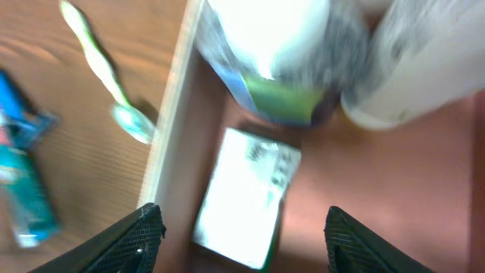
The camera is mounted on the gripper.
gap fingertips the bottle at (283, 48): 6.8 cm
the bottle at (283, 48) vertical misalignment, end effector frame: 6.3 cm up
